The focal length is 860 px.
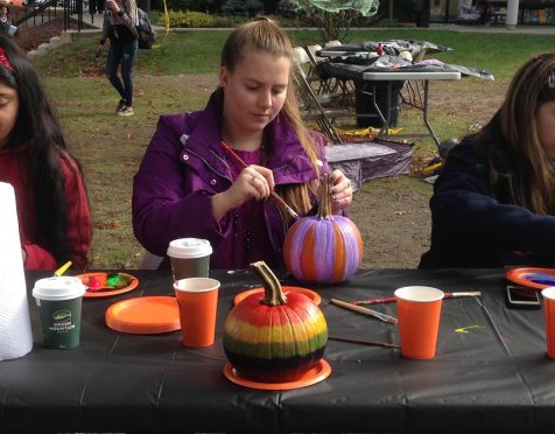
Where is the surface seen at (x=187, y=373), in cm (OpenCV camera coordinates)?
(-18, 31, 172)

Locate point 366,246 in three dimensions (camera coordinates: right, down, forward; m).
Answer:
(0.60, 0.20, 5.83)

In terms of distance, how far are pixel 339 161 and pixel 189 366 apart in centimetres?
568

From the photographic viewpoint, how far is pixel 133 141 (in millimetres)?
9339

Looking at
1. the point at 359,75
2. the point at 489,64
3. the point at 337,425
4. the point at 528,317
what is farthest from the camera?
the point at 489,64

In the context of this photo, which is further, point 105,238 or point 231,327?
point 105,238

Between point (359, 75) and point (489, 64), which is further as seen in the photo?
point (489, 64)

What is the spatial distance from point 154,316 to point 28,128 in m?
0.93

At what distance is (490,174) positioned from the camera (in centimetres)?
268

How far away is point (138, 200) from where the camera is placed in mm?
2591

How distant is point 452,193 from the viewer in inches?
103

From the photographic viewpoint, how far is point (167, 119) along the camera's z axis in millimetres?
2719

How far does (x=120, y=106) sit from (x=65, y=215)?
8.97 m

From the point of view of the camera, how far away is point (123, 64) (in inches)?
438

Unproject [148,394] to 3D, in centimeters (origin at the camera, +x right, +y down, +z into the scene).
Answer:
(-24, 34, 162)

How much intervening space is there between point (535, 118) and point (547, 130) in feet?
0.16

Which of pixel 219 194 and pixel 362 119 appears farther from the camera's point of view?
pixel 362 119

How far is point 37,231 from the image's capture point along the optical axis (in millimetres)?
2649

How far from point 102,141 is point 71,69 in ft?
25.9

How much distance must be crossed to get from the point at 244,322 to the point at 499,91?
42.7ft

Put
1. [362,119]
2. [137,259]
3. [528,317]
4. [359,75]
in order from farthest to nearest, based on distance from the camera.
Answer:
[362,119] → [359,75] → [137,259] → [528,317]

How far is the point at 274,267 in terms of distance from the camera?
2.63 m

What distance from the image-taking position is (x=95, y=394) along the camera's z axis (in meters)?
1.62
